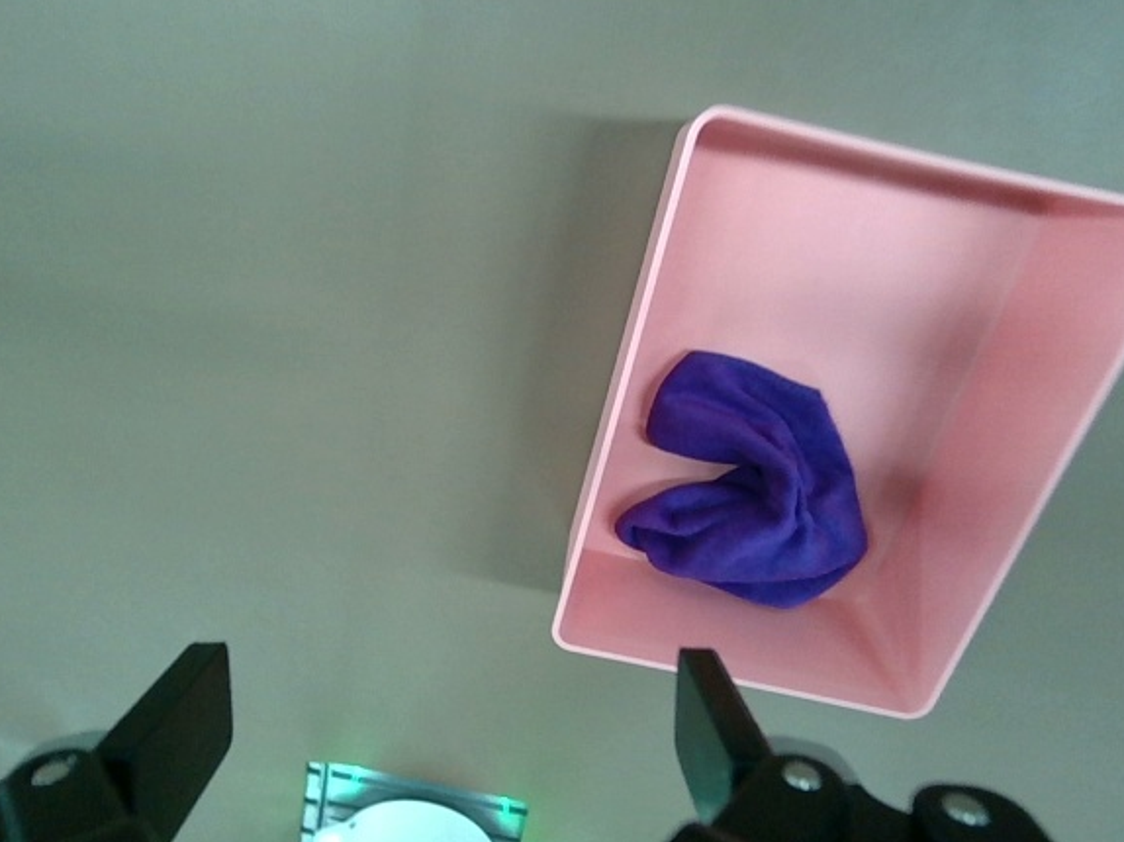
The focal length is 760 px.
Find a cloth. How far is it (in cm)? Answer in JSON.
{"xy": [770, 533], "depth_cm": 46.7}
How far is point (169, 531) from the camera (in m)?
0.575
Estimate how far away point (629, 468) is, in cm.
52.4
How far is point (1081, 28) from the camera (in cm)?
40.4
